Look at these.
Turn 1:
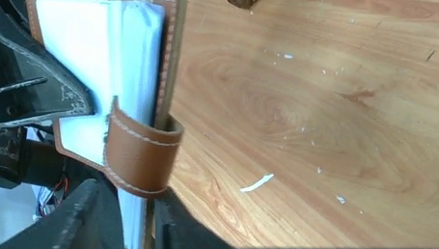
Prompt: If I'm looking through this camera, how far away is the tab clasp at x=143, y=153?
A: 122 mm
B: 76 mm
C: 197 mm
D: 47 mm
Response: A

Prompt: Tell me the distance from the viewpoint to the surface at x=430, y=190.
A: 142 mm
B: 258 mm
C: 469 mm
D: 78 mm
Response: B

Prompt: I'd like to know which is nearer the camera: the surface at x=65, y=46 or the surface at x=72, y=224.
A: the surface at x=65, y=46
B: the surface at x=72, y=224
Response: B

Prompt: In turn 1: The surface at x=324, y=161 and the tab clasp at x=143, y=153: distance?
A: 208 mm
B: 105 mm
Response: A

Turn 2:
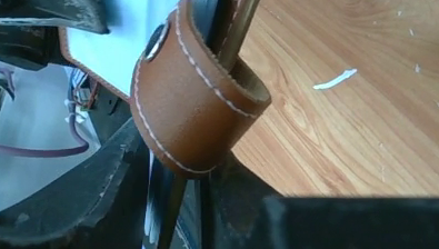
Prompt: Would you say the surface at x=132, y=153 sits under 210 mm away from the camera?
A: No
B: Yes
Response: B

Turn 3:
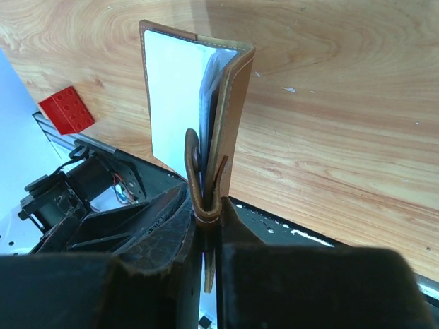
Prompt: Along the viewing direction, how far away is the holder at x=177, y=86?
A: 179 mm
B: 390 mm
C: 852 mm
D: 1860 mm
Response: A

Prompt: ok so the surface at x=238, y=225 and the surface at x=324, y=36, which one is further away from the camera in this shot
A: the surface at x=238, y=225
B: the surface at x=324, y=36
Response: B

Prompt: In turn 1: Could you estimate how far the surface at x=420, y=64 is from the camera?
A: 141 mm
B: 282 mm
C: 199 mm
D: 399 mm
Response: B

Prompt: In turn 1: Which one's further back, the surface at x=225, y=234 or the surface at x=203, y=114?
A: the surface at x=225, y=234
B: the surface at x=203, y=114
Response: B

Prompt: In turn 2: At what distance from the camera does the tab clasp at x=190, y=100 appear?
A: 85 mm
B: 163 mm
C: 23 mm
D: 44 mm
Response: A

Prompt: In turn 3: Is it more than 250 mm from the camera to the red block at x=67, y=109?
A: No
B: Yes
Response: B

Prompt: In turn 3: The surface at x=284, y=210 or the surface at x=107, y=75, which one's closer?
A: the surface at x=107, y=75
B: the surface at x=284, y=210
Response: B

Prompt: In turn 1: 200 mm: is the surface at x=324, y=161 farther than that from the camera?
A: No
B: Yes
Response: B

